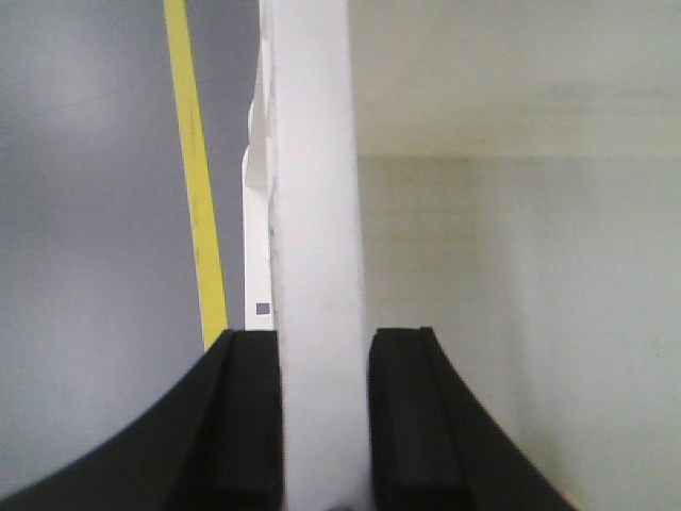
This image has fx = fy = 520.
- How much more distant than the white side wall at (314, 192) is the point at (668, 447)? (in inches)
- approximately 9.2 inches
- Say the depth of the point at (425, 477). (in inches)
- approximately 2.9 inches
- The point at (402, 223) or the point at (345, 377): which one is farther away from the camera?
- the point at (402, 223)
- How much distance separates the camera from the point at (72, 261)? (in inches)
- approximately 41.4 inches
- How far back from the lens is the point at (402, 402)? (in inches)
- approximately 3.5 inches
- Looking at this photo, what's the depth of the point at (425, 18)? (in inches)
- approximately 7.8 inches
